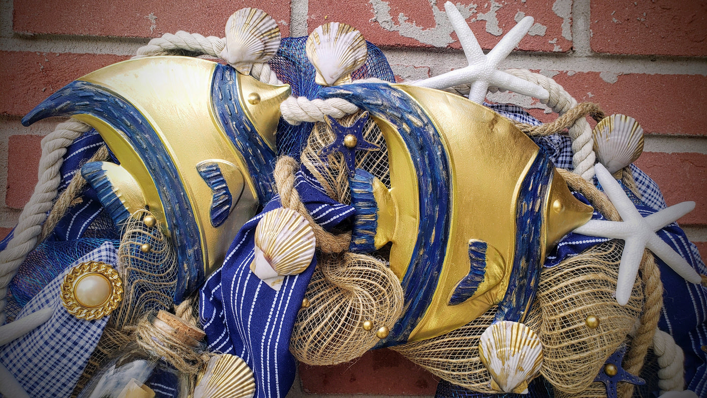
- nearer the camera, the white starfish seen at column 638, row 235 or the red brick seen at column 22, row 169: white starfish
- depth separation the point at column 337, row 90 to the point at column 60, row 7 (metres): 0.125
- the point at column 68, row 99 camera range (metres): 0.311
